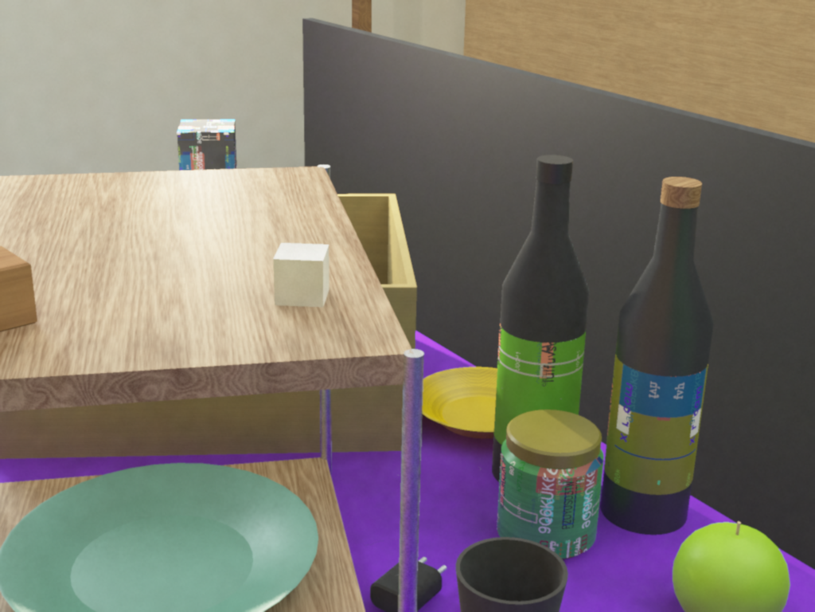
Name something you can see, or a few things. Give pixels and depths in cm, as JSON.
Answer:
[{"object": "block", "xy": [301, 275], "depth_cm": 62.2}, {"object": "bottle", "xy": [542, 311], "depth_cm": 93.3}]

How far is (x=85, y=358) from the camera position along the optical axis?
55.9 cm

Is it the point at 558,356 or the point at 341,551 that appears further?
the point at 558,356

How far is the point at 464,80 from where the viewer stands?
5.289ft

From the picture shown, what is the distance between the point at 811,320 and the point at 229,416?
627 millimetres

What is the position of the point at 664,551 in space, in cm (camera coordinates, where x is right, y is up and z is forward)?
(21.5, -20.5, 91.9)

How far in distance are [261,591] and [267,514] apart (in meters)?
0.10

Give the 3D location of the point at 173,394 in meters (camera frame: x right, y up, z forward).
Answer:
(-0.118, -0.044, 0.555)

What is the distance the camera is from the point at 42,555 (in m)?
0.85

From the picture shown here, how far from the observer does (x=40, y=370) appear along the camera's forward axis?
0.54 meters

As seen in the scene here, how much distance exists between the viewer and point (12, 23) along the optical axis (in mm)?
3909

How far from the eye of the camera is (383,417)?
1052 mm

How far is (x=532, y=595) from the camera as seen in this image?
0.79 m

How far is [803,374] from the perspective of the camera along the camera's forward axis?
120.8 cm

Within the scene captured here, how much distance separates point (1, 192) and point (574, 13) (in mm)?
4233

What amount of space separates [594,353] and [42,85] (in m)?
3.14

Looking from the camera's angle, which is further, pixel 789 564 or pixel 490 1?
pixel 490 1

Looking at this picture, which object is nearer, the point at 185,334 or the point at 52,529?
the point at 185,334
